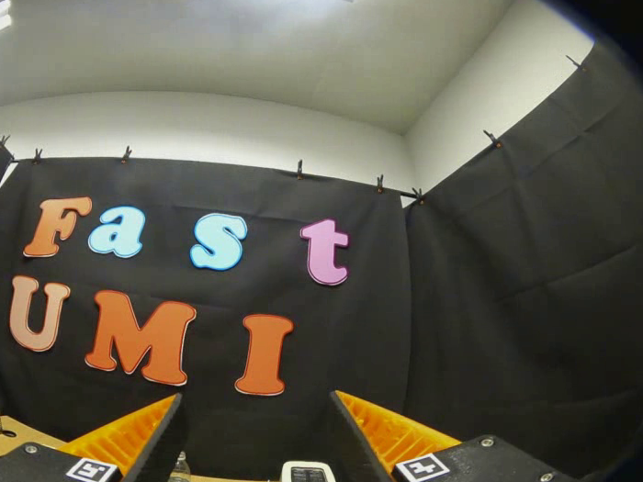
Query: What's the depth of the spot at pixel <157, 363> in this frame (millimetres)? Just the number.
Result: 754
Query: Is the spot at pixel <150, 224> less than 600 millimetres out from the lens?
Result: no
Query: Please tell me the depth of the spot at pixel <355, 199> as seen from the camera. [millimetres] Just the number.
Result: 1310
Query: How long would a straight line from the spot at pixel <314, 302> to the spot at pixel <302, 317> be (millimetres)? Just the number.
Result: 72
Query: Distance from camera: which is greater, the spot at pixel <114, 193> or the spot at pixel <50, 413>?
Result: spot at pixel <114, 193>
Query: What's the distance between the spot at pixel <157, 363> and the spot at pixel <355, 199> (millimetres)? Just the number.
Result: 1056
Query: What's the distance from my viewpoint to the spot at pixel <314, 302> (millimetres)? Just the number.
Result: 998
